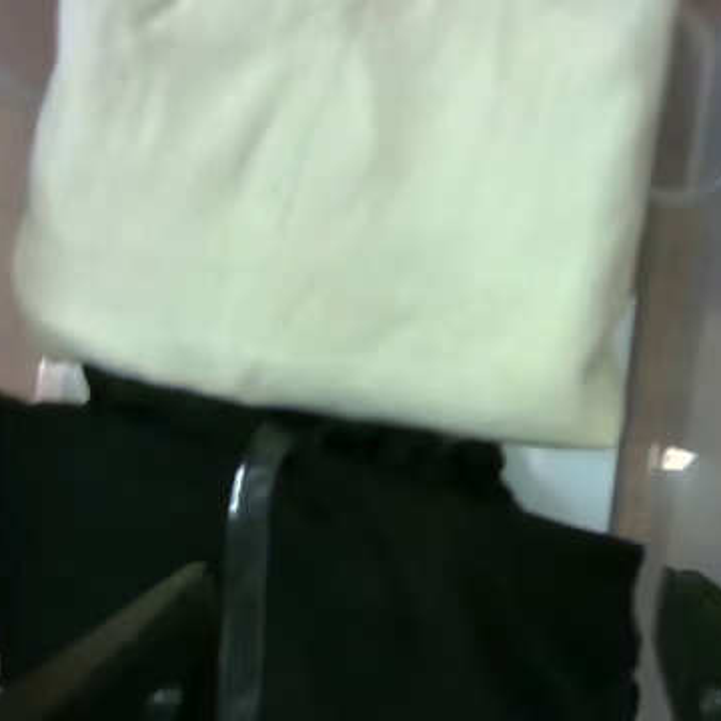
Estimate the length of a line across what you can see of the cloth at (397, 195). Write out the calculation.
Real size ≈ 17.3 cm
Endpoints: (34, 148), (639, 227)
Size in the image = √((639 − 34)² + (227 − 148)²) = 610 px
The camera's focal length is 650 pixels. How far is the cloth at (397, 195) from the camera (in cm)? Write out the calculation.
Depth = focal length × real size ÷ size in the image = 650 × 17.3 ÷ 610 = 18.4 cm
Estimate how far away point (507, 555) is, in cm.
17.7
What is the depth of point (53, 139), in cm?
18.2
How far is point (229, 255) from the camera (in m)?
0.191
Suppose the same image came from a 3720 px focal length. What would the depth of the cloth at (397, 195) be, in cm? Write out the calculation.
Depth = focal length × real size ÷ size in the image = 3720 × 17.3 ÷ 610 = 105.5 cm
